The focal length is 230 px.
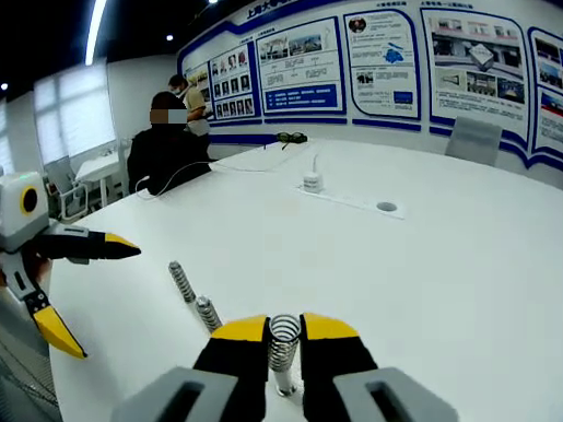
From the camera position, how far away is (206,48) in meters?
3.02

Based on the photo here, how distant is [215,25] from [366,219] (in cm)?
391.2

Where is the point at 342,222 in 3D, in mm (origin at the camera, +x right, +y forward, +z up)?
(104, 383, -20)

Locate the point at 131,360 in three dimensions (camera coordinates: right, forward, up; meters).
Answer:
(-0.159, 0.166, -0.159)

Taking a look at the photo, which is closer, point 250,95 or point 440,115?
point 440,115

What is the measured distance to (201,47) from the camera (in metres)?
3.08

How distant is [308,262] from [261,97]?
2912 millimetres

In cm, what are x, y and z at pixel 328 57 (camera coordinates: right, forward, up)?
(47.0, 192.0, 155.6)

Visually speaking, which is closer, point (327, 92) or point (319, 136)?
point (327, 92)

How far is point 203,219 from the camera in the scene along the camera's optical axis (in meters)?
0.45

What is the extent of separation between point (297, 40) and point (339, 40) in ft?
1.71

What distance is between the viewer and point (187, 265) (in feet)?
1.04

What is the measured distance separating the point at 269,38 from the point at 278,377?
3.06 metres

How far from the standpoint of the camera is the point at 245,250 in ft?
1.11

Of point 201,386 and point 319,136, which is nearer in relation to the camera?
point 201,386

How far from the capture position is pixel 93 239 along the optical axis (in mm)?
193

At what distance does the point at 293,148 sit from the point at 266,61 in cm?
216.7

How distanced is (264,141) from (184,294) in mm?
3056

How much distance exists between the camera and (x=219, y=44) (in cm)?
278.2

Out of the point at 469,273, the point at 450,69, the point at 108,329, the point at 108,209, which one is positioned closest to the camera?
the point at 108,329

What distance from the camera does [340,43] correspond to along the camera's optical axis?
1.75 m

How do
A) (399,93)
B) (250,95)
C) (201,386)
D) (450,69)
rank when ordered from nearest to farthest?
(201,386), (450,69), (399,93), (250,95)

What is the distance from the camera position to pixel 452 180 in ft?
1.65
